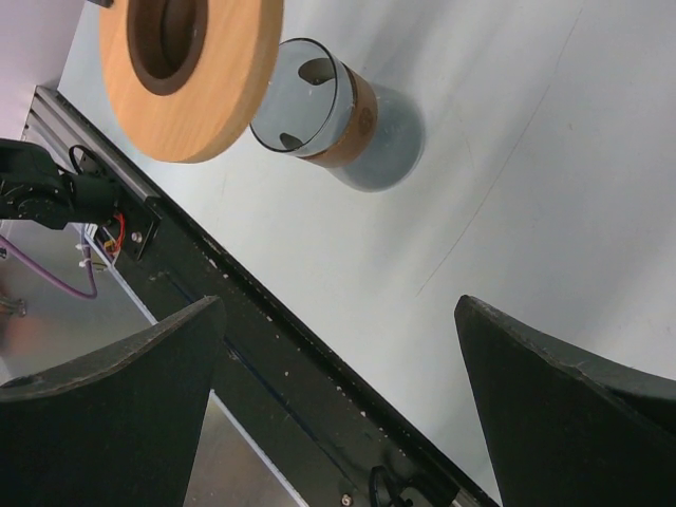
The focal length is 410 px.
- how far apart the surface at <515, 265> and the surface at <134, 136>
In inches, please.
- Just about 10.5 in.
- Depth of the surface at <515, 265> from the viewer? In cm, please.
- 31.2 cm.
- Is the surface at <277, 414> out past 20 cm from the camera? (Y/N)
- Y
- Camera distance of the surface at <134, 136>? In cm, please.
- Approximately 19.9 cm.
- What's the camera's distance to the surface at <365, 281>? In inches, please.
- I'd estimate 14.9 in.
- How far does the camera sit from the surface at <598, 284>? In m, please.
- Roughly 0.285 m.
